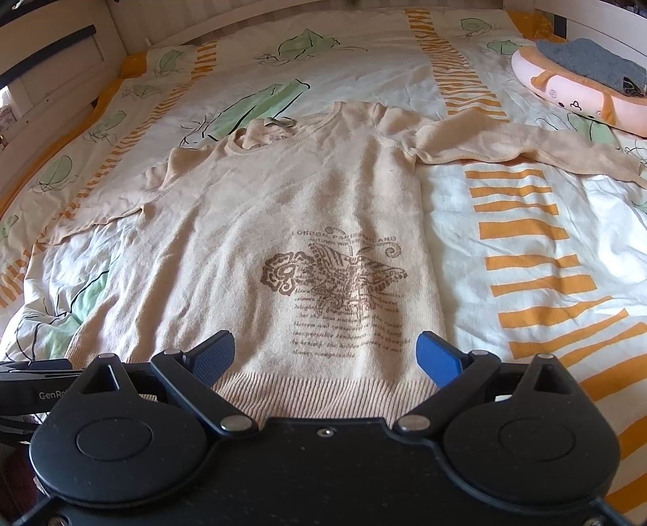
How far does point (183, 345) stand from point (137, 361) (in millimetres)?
53

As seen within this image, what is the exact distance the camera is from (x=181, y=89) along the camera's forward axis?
0.850m

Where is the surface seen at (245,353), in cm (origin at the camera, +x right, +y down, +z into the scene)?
(-6.1, 6.5, 21.4)

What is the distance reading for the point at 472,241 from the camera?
0.772ft

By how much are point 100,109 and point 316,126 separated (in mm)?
1078

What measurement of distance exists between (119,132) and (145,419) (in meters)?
1.014

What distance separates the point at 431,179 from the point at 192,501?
32.1 cm

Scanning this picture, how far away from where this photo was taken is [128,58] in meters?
0.953

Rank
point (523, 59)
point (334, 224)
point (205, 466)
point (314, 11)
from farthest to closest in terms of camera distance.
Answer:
point (314, 11)
point (523, 59)
point (334, 224)
point (205, 466)

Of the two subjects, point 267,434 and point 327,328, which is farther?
point 327,328

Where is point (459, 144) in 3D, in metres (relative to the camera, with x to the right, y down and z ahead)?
(0.162, -0.149, 0.325)

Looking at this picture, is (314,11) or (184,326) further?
(314,11)

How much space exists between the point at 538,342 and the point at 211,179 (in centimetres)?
42.4

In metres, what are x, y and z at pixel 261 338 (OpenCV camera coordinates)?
(-0.050, 0.054, 0.220)

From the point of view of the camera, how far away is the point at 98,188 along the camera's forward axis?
1.778 feet

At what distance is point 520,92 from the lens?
40.7 centimetres

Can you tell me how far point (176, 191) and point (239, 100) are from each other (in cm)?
38.1

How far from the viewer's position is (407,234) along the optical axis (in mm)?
251

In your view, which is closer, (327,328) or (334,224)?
(327,328)

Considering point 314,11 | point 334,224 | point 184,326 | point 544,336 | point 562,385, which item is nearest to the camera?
point 562,385

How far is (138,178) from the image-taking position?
473 millimetres

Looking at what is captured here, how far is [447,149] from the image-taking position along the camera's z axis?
0.321 metres

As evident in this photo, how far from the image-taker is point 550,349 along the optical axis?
0.158 m
